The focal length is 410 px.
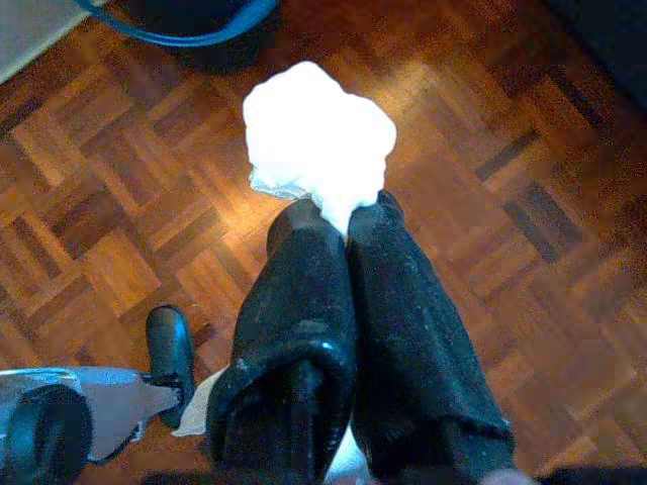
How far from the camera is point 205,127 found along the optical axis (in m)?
0.69

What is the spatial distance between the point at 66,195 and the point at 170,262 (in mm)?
222

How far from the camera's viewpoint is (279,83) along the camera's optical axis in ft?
0.30

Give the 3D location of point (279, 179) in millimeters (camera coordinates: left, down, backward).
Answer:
(8, -12, -82)

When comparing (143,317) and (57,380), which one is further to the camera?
(143,317)

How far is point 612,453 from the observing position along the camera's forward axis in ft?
2.11

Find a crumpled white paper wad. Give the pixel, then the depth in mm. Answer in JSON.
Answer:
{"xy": [316, 134], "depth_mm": 83}

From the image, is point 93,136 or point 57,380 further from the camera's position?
point 93,136

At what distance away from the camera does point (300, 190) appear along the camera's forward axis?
0.278 ft

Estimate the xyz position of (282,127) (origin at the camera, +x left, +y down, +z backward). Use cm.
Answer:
(0.8, -2.2, -8.3)

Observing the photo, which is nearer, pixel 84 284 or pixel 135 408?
pixel 135 408

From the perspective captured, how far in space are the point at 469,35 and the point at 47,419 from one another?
74.8 centimetres

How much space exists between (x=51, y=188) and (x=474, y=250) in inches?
28.87

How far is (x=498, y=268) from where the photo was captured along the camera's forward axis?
0.67 metres

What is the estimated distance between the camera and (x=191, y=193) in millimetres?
685

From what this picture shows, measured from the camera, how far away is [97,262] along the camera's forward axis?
0.69m

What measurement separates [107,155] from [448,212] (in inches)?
23.20

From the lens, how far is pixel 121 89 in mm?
700
